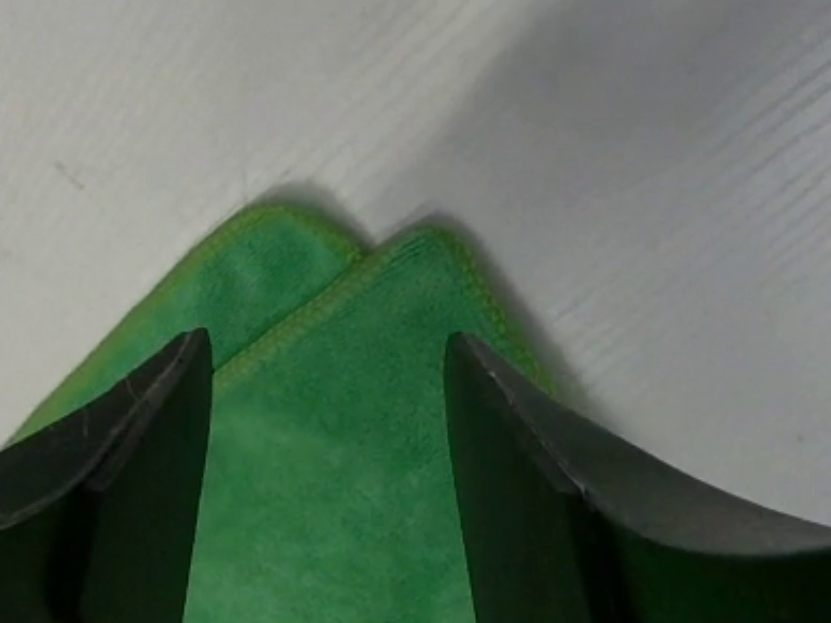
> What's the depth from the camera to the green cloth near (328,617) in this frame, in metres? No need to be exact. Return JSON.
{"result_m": 0.26}
